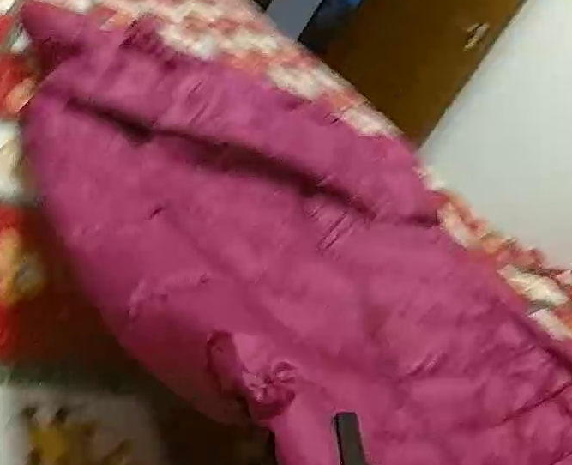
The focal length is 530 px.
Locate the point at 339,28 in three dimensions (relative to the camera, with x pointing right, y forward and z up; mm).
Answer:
(302, 2977, 1212)

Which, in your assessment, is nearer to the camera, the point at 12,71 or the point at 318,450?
the point at 318,450

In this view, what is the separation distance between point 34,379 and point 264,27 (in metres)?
1.088

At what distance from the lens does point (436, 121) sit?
2420 mm

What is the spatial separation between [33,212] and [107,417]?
0.139 metres

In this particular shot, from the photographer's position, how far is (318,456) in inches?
3.99

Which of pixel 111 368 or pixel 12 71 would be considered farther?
pixel 12 71

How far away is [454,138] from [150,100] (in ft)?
7.167

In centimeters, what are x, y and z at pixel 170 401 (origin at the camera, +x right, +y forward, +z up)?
(-5.3, 22.9, -7.6)

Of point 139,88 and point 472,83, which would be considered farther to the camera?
point 472,83

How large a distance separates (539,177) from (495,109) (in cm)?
39.9

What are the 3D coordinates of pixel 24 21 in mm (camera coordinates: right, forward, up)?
(-240, 420, 199)

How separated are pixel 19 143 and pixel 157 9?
56.4cm

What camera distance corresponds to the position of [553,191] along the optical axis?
6.361ft

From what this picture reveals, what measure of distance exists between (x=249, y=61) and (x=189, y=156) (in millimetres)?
464

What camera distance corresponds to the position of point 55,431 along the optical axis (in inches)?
7.41

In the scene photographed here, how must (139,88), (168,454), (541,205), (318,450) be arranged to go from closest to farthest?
(318,450), (168,454), (139,88), (541,205)

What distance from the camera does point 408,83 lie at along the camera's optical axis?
2520 millimetres

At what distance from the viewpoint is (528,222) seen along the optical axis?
2013mm

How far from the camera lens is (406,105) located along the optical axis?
2521 mm

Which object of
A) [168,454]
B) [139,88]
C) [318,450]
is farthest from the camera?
[139,88]

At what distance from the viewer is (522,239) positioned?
2.018 m

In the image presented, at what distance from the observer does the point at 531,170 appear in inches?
80.01
